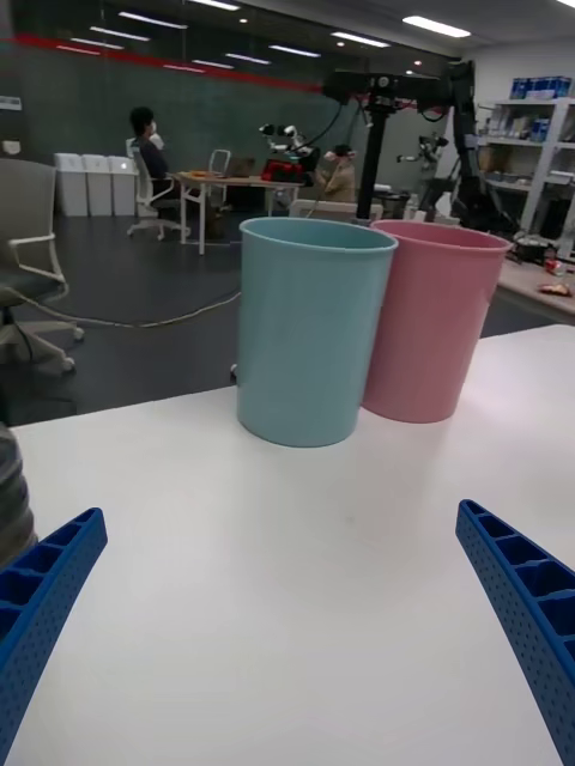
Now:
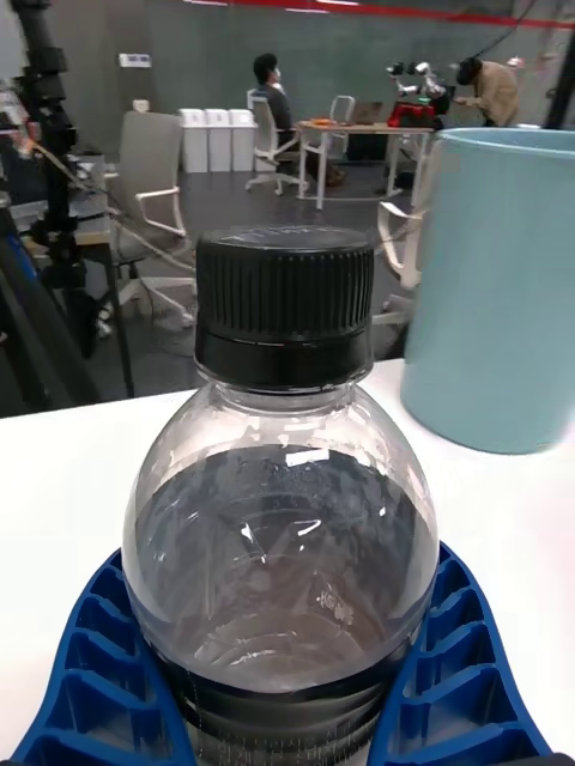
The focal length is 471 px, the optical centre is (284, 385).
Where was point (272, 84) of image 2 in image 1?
[148, 136]
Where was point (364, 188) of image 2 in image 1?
hidden
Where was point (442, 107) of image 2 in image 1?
[310, 165]
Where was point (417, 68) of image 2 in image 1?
[285, 130]
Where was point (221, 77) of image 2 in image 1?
[98, 125]
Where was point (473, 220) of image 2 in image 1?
[258, 284]
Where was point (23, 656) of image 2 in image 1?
out of view
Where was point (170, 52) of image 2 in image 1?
[44, 97]
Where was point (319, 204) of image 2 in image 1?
[201, 249]
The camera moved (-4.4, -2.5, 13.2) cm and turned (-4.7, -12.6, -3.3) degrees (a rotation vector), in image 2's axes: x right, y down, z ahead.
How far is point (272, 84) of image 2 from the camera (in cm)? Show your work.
In image 1: (148, 136)
Lens distortion: small
With the camera's turn undone = (148, 136) rotated by (4.7, 12.6, 3.3) degrees = (267, 90)
Disparity in y = 90 - 84 = 6 px, too small to triangulate
Depth by eye ≈ 463.5 cm
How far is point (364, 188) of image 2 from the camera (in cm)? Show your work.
In image 1: hidden, so can't triangulate
Depth by eye ≈ 553.1 cm
